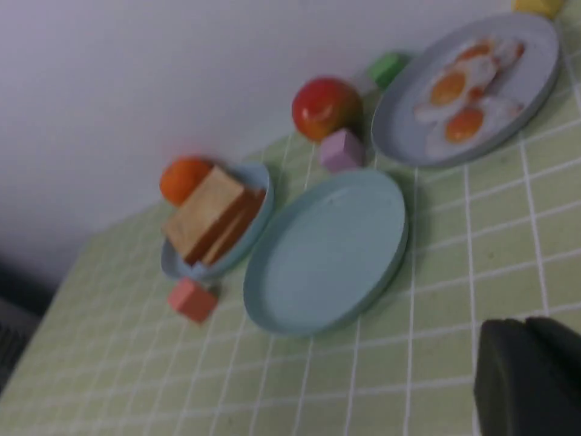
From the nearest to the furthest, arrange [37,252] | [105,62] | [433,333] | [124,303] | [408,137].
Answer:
[433,333]
[408,137]
[105,62]
[124,303]
[37,252]

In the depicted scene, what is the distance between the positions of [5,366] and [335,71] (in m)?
0.834

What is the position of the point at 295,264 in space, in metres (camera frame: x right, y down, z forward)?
(0.005, 0.046, 0.543)

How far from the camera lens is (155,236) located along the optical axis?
823 millimetres

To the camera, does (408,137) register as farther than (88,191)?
No

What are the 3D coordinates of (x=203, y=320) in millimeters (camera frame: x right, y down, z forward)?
(-94, 111, 594)

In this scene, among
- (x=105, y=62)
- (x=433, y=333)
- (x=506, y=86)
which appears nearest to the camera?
(x=433, y=333)

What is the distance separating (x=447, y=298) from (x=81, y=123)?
59.6 cm

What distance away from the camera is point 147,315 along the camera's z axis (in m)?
0.689

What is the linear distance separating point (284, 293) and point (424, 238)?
5.95 inches

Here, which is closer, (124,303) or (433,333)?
(433,333)

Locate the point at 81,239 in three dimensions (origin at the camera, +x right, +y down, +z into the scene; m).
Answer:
(-0.393, 0.041, 1.042)

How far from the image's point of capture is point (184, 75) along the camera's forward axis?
2.253 ft

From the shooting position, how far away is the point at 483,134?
46.4 cm

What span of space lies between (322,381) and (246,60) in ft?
1.290

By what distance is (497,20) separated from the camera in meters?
0.529

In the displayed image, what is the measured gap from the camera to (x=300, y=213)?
580mm

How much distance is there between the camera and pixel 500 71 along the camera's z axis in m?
0.502

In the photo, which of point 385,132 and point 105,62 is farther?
point 105,62

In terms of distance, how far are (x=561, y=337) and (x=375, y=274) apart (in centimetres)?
36.3

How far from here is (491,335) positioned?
0.328ft

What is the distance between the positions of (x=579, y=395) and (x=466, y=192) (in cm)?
38.1

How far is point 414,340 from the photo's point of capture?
398 mm
